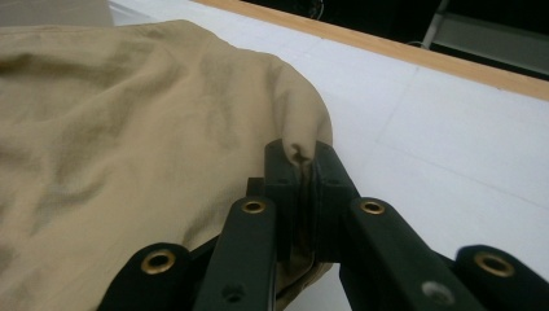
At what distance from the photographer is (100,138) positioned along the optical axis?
0.649 ft

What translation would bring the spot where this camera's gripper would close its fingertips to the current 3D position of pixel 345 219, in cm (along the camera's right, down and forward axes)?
(0.9, 1.0, -4.1)

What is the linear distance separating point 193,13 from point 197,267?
0.422 metres

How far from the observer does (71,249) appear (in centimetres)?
14.7

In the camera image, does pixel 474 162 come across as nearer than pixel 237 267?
No

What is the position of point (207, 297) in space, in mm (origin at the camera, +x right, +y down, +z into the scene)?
(-11, 24, 47)

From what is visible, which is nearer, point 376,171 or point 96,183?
point 96,183

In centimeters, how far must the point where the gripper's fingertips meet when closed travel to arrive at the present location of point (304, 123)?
2.0

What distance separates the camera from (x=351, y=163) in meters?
0.206

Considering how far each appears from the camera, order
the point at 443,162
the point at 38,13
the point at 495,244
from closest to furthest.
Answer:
the point at 495,244 → the point at 443,162 → the point at 38,13

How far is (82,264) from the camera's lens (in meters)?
0.139

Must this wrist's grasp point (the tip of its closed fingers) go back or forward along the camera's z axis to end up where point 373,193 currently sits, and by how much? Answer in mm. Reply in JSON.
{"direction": "forward", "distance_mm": 75}

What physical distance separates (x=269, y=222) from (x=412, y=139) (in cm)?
19.9

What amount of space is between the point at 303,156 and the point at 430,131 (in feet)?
0.603

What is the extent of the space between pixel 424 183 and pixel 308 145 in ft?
0.440

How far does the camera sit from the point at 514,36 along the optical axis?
1.216 m

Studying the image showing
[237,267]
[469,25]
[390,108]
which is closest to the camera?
[237,267]

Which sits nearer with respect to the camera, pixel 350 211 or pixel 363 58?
pixel 350 211

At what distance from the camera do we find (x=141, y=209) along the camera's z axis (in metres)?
0.167

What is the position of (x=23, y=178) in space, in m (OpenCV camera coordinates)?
(-0.157, 0.014, 0.175)

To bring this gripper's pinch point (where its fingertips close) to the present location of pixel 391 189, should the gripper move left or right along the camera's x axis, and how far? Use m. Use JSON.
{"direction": "right", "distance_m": 0.071}

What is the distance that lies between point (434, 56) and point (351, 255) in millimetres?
396

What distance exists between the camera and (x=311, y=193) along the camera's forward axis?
0.296ft

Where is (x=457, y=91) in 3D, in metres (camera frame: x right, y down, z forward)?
(0.185, -0.064, 0.281)

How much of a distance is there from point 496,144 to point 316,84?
16.0 cm

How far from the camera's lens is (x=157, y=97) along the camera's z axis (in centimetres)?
22.1

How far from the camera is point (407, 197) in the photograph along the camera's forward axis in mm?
186
